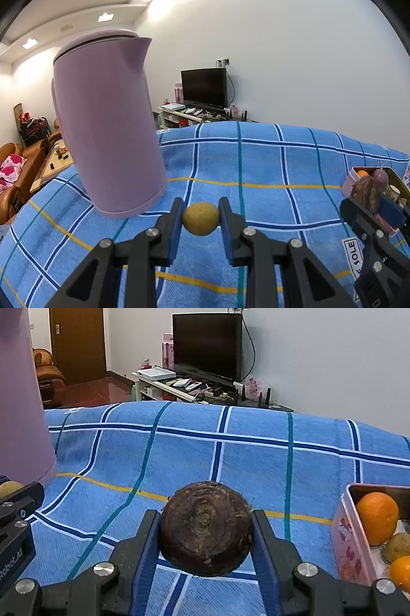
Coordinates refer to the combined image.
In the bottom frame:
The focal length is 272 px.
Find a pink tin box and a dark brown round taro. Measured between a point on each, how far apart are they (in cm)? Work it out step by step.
Pink tin box: pixel (346, 532), depth ≈ 18.5 cm
Dark brown round taro: pixel (205, 534), depth ≈ 10.2 cm
Difference across the image ≈ 11.7 cm
Depth difference = 18.5 - 10.2 = 8.3 cm
Total distance = √(difference across the image² + depth difference²) = √(11.7² + 8.3²) = 14.3 cm
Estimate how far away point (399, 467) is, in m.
0.247
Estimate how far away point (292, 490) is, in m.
0.261
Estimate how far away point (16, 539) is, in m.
0.093
